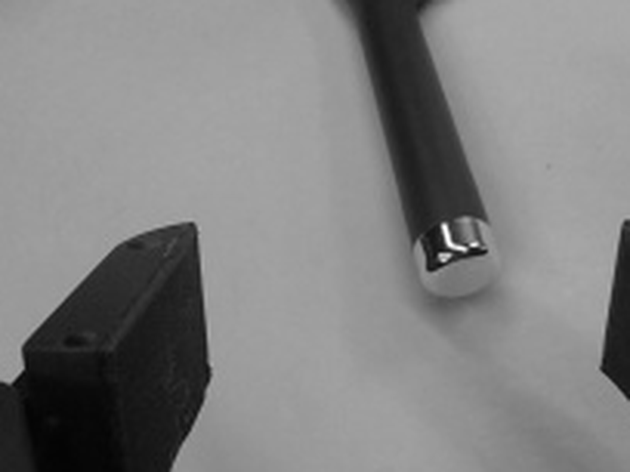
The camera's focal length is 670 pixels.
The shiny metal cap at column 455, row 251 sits 5.8in from the camera.
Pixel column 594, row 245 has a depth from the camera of 6.1in.
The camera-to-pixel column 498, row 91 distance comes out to 7.5in.
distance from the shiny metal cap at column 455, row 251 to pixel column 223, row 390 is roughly 2.7in
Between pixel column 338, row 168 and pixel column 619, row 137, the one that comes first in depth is pixel column 619, row 137.
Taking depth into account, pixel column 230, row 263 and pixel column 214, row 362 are 1.2in apart.
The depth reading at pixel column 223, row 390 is 6.7in.
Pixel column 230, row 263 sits 7.5in from the camera.
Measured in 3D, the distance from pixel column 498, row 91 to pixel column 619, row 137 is 1.5in.
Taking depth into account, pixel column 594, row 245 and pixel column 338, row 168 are 2.9in apart.
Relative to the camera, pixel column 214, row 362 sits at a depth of 6.9in.
